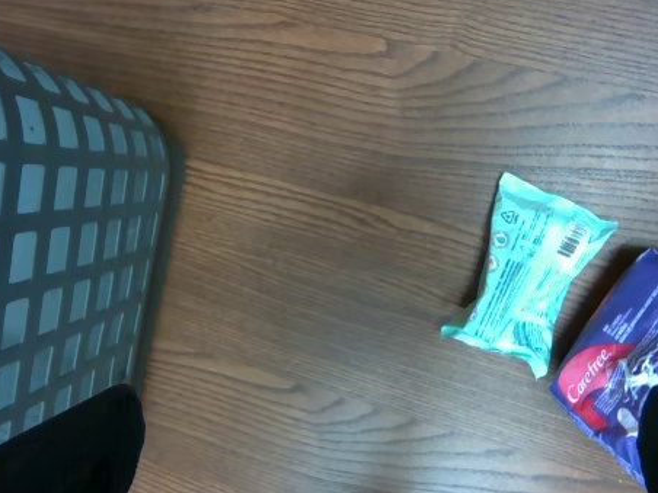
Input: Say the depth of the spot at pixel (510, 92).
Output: About 13.0 in.
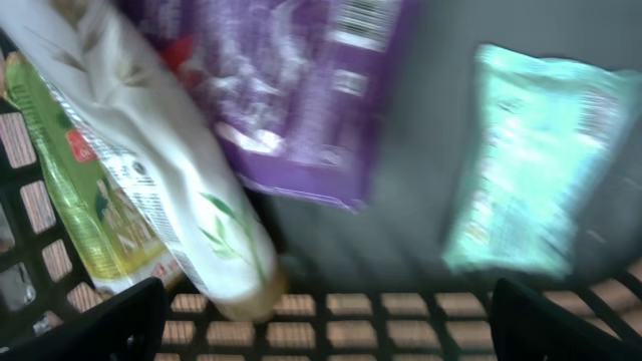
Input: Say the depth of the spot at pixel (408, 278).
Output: About 8.9 in.
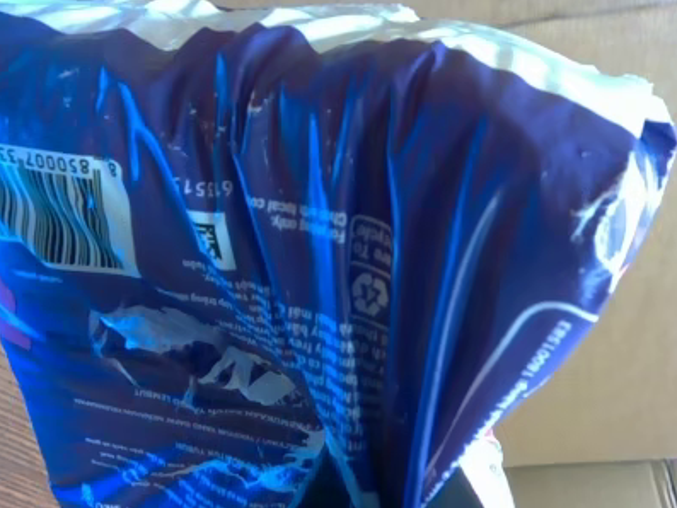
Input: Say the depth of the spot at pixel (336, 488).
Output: About 2.6 in.
